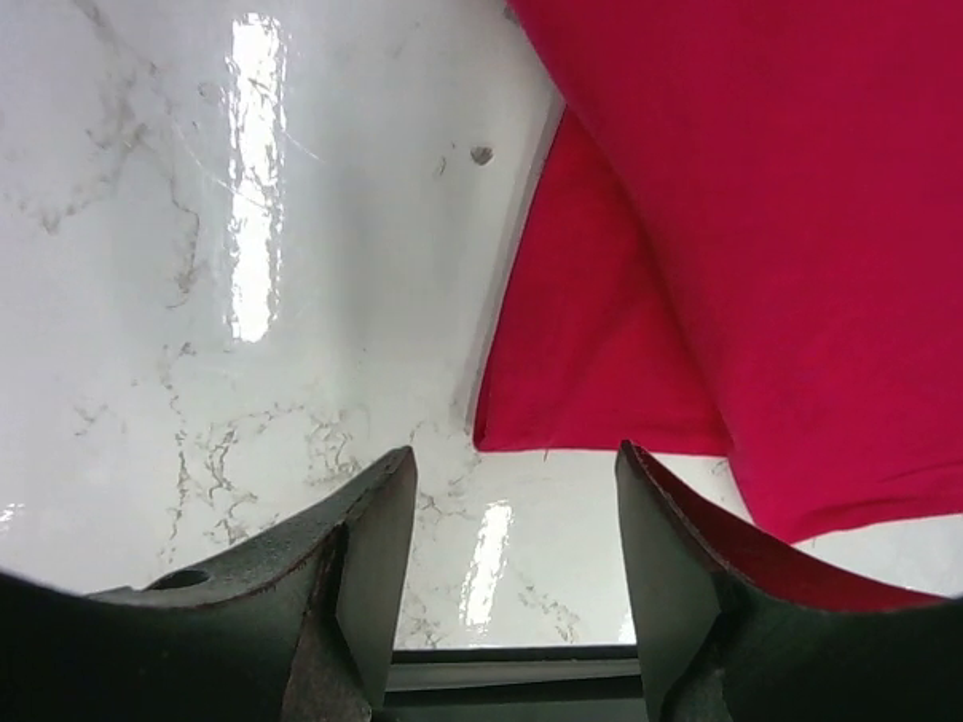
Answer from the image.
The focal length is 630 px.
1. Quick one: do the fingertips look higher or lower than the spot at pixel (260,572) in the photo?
Higher.
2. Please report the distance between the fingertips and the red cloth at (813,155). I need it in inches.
~4.8 in.
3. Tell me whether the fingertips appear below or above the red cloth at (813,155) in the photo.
Below.
